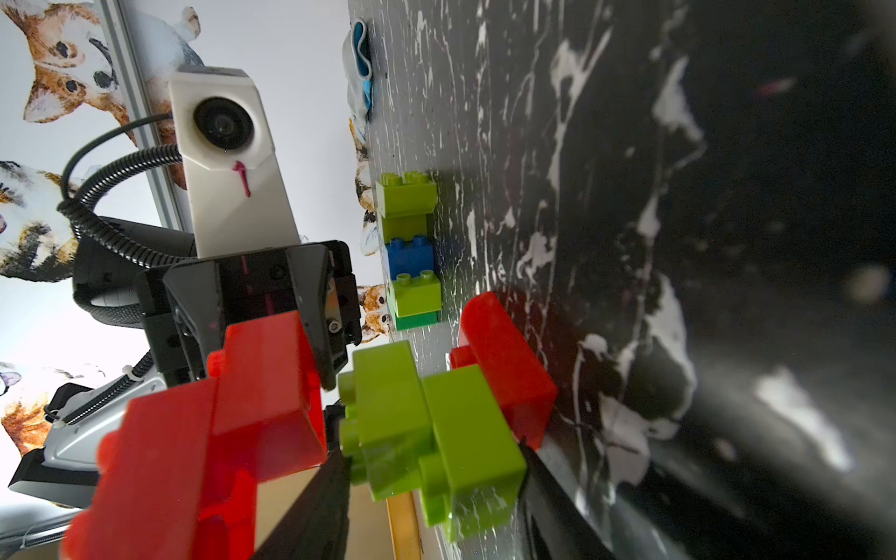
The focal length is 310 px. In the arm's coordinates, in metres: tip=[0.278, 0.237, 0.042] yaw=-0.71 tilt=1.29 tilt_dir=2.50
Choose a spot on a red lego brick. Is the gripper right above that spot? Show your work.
Red lego brick: pixel (524, 389)
Where the gripper would land: (538, 434)
Error right in the picture ~ 0.000 m
Error up in the picture ~ 0.023 m
Picture right, in the arm's axes = (cos(yaw), sin(yaw)) = (cos(-0.71), sin(-0.71)) = (0.758, -0.652)
Picture up, in the arm's axes = (-sin(yaw), cos(yaw)) = (0.652, 0.758)
Move = error right * picture right + error up * picture up = 0.000 * (0.758, -0.652) + 0.023 * (0.652, 0.758) = (0.015, 0.017) m
Goal = tip + move = (0.278, 0.237) + (0.015, 0.017) = (0.293, 0.254) m
Distance to move = sqrt(0.015**2 + 0.017**2) = 0.023 m
Lined up (within 0.02 m)? 0.023 >= 0.02, so no
